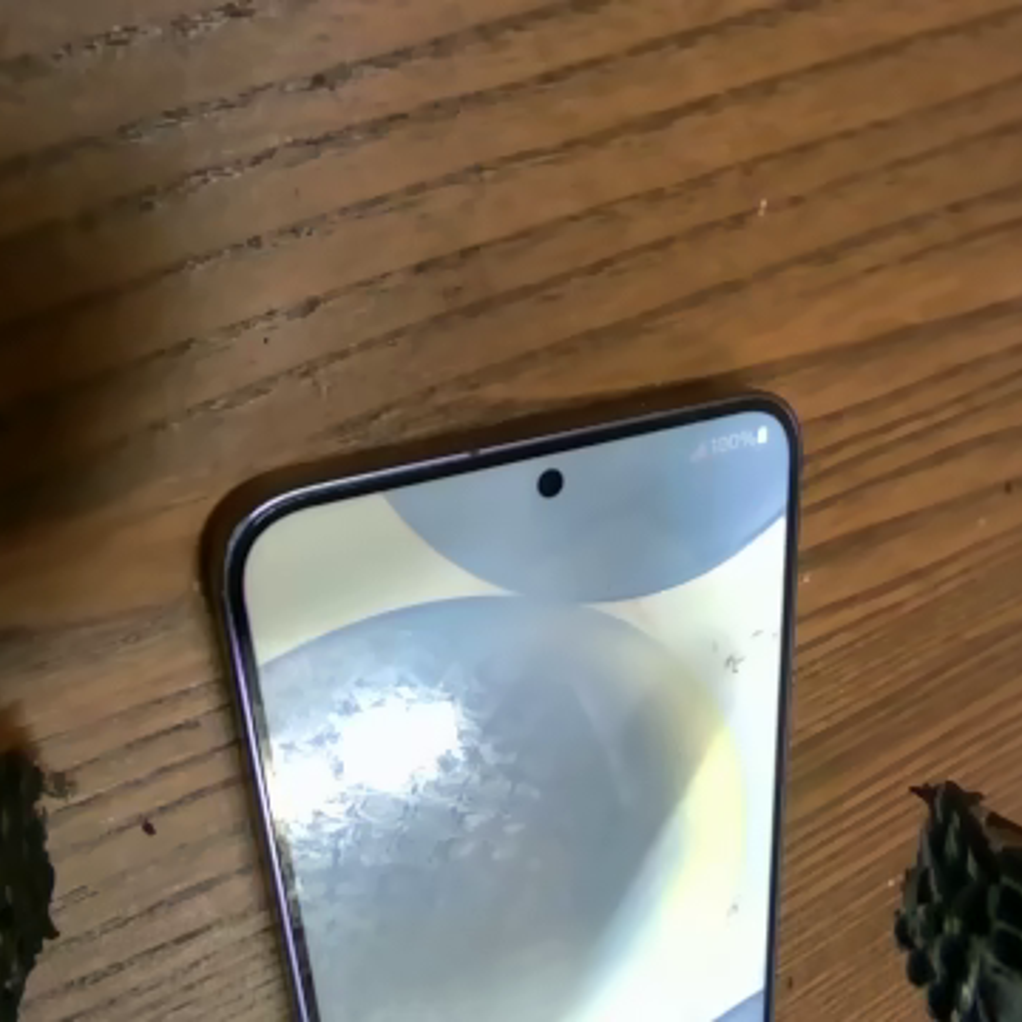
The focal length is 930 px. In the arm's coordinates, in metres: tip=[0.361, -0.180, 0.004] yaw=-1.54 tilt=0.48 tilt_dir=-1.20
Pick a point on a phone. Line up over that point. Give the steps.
Phone: pixel (509, 606)
Going straight down, the gripper lands at: (414, 760)
Offset right in the picture ≈ 0.012 m
Offset up in the picture ≈ 0.018 m
Picture right, in the arm's axes = (cos(yaw), sin(yaw)) = (cos(-1.54), sin(-1.54)) = (0.031, -1.000)
Picture up, in the arm's axes = (-sin(yaw), cos(yaw)) = (1.000, 0.031)
Move = offset right × picture right + offset up × picture up = 0.012 × (0.031, -1.000) + 0.018 × (1.000, 0.031) = (0.018, -0.011) m
Target = tip + move = (0.361, -0.180) + (0.018, -0.011) = (0.379, -0.191) m
Distance to move = √(0.018² + (-0.011)²) = 0.021 m
Already lined up (within 0.02 m)? 0.021 ≥ 0.02, so no
